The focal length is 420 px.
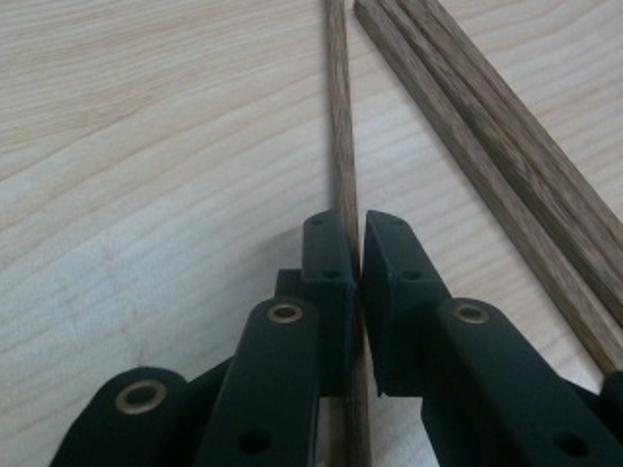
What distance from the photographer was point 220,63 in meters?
0.14

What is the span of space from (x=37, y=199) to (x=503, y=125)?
5.41 inches

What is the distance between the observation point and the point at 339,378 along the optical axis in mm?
80

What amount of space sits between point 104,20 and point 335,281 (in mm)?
129

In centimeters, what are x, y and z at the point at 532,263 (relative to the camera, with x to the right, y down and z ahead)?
(6.1, 0.8, 11.6)

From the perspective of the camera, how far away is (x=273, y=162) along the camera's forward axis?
0.12 meters

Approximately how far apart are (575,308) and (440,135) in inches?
2.45

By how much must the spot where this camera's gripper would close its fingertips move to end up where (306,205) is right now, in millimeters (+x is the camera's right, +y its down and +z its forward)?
(-12, -16, 7)

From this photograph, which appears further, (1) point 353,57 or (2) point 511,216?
(1) point 353,57

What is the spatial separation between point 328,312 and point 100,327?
0.06 metres

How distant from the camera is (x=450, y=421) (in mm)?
67

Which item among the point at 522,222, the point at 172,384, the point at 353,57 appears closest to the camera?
the point at 172,384

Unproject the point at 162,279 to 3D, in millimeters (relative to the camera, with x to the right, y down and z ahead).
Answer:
(-38, 12, 109)

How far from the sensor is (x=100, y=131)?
0.12 metres

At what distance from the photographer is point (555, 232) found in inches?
4.65

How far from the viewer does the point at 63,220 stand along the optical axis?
11.3 centimetres

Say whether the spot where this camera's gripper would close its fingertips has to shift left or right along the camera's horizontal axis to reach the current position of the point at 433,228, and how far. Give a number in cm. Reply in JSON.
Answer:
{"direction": "right", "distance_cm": 2.5}

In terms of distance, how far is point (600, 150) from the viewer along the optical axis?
0.14 m

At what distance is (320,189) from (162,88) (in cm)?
6.1

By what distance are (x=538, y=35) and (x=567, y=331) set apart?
0.11m

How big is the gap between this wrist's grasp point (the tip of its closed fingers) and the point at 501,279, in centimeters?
4.2

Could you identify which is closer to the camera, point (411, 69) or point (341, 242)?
point (341, 242)

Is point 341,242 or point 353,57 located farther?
point 353,57

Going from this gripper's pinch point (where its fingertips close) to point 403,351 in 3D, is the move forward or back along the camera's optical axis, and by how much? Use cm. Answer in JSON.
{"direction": "back", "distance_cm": 3.5}

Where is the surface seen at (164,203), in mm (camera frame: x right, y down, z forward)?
(-41, -8, 117)

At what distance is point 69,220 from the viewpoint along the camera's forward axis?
4.46 inches

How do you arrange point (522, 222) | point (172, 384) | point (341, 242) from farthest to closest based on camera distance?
point (522, 222) → point (341, 242) → point (172, 384)
